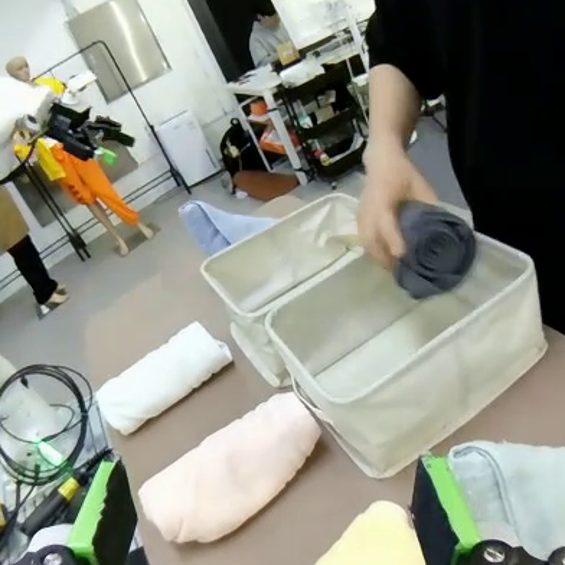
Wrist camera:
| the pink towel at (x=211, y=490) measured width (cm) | 11 |
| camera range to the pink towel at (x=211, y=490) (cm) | 58 |
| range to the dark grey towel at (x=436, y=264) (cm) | 57 |
